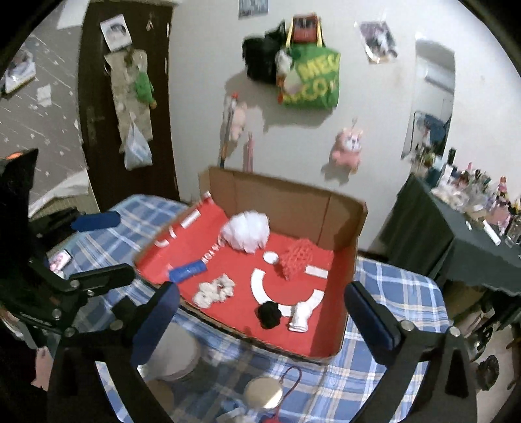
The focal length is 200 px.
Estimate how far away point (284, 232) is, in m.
0.457
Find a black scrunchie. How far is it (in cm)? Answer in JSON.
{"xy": [269, 314], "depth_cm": 27.6}
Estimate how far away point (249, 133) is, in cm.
118.5
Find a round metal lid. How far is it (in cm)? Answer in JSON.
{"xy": [264, 392], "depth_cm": 15.0}
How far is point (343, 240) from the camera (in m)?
0.401
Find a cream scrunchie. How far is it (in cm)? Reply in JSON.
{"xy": [215, 290], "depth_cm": 31.1}
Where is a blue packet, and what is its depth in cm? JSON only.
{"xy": [187, 272], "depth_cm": 34.7}
